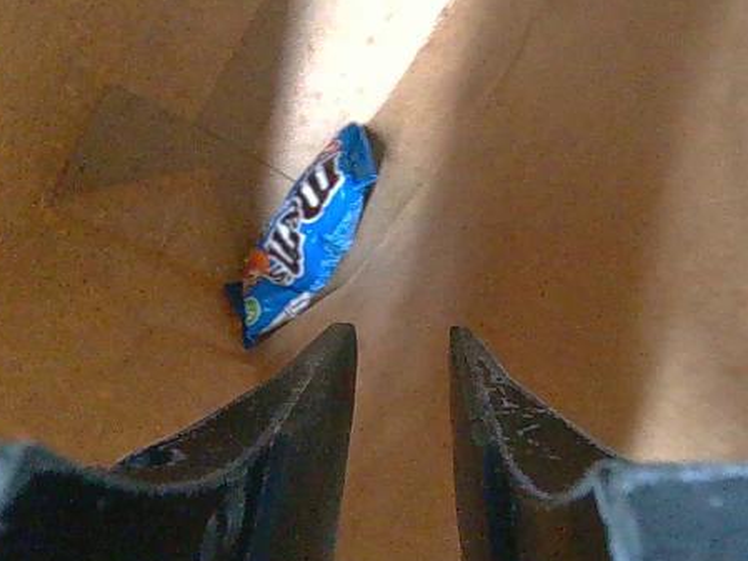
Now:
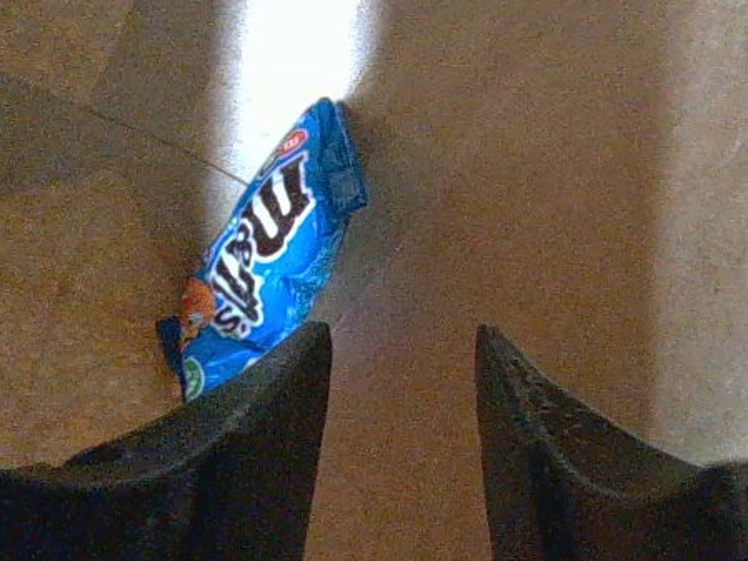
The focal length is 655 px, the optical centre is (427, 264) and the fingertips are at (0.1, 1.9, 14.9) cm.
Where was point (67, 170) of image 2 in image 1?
[175, 167]
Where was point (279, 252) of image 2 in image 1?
[318, 215]
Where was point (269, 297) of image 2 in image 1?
[309, 250]
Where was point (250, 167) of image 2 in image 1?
[299, 170]
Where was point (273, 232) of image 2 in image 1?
[314, 202]
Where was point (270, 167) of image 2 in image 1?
[314, 164]
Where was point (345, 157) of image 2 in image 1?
[366, 156]
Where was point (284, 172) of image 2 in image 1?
[323, 164]
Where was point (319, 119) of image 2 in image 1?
[348, 134]
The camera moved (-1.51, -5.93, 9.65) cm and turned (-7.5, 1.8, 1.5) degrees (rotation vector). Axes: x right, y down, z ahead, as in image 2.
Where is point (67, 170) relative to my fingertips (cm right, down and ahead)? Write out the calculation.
Match in image 1: (175, 167)
Lens distortion: small
Without the rotation = (175, 167) rotated by (7.5, -1.8, -1.5) degrees = (140, 83)
Shift in y = 83 − 170 = -87 px
Pixels from centre = 83 − 264 = -181 px
Depth = (focal length × move down − pixels from centre × move ahead) / shift = (655 × (-5.93) − (-181) × 9.65) / (-87) = (-3884.15 − (-1746.65)) / (-87) = -2137.5 / (-87) = 24.6 cm
Right of the camera = (x − centre x) × depth / focal length = (67 − 427) × 24.6 / 655 = -13.5 cm
Down from the camera = (y − centre y) × depth / focal length = (170 − 264) × 24.6 / 655 = -3.5 cm
From the fingertips = (right, down, depth) − fingertips = (-13.5, -3.5, 24.6) − (0.1, 1.9, 14.9) = (-13.6, -5.4, 9.7) cm
If I closed now, would that point be between the fingertips? no
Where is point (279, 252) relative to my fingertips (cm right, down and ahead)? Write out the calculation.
Match in image 1: (318, 215)
Lens distortion: small
Without the rotation = (318, 215) rotated by (7.5, -1.8, -1.5) degrees = (292, 130)
Shift in y = 130 − 252 = -122 px
Pixels from centre = 130 − 264 = -134 px
Depth = (focal length × move down − pixels from centre × move ahead) / shift = (655 × (-5.93) − (-134) × 9.65) / (-122) = (-3884.15 − (-1293.1)) / (-122) = -2591.05 / (-122) = 21.2 cm
Right of the camera = (x − centre x) × depth / focal length = (279 − 427) × 21.2 / 655 = -4.8 cm
Down from the camera = (y − centre y) × depth / focal length = (252 − 264) × 21.2 / 655 = -0.4 cm
From the fingertips = (right, down, depth) − fingertips = (-4.8, -0.4, 21.2) − (0.1, 1.9, 14.9) = (-4.9, -2.3, 6.3) cm
If I closed now, would that point be between the fingertips? no
